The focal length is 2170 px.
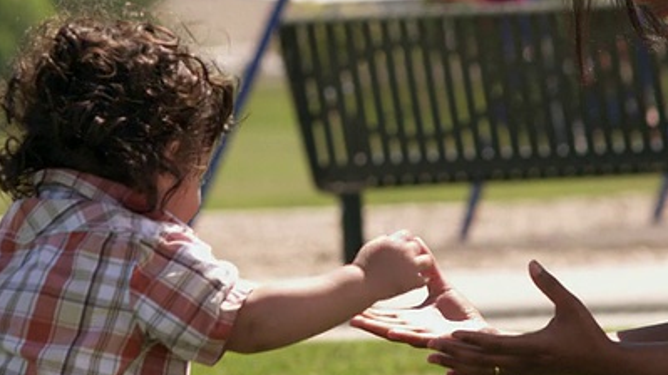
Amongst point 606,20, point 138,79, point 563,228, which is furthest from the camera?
point 563,228

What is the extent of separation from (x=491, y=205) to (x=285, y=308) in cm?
959

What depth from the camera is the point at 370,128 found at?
8293 mm

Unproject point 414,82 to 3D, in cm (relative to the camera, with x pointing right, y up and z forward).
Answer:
(31, 40, 837)

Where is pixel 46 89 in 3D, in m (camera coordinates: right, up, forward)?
(-0.42, 0.14, 3.14)

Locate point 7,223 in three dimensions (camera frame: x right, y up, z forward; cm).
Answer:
(-47, -5, 311)

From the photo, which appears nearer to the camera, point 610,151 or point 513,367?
point 513,367

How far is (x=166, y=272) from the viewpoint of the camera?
2999 mm

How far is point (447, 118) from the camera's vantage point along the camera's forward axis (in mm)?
8430

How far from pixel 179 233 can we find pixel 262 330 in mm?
183

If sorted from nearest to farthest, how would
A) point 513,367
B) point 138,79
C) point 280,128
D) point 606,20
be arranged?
1. point 513,367
2. point 138,79
3. point 606,20
4. point 280,128

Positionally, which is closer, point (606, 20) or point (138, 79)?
point (138, 79)

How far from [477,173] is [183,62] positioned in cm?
519

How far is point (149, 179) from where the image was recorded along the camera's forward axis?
3101 mm

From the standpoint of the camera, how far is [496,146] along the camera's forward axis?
8304mm

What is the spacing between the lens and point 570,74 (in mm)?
8296

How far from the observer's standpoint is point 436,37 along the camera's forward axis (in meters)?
8.30

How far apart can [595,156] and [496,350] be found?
5.73m

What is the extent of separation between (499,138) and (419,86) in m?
0.42

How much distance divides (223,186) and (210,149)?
43.9 feet

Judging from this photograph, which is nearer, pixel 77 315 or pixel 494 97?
pixel 77 315

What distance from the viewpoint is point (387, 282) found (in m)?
3.09

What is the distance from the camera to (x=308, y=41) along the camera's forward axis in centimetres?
820
